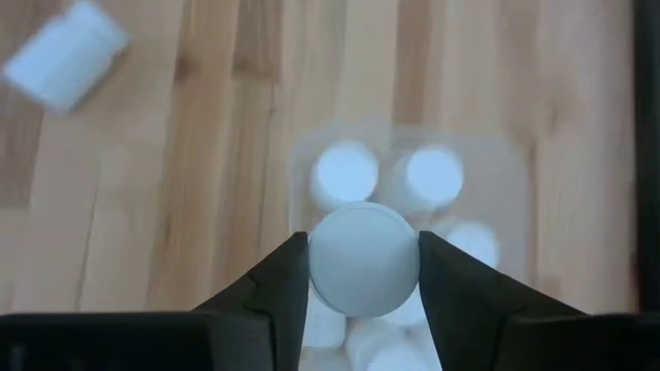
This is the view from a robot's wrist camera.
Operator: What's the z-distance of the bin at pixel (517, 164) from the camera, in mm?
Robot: 285 millimeters.
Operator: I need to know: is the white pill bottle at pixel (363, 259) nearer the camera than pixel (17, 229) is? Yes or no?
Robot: Yes.
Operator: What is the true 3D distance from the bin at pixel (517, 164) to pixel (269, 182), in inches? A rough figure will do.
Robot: 8 inches.
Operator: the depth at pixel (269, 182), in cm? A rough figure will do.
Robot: 26 centimeters.
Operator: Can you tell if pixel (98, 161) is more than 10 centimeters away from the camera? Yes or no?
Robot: Yes.
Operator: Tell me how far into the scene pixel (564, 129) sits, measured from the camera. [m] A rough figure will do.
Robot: 0.29 meters.
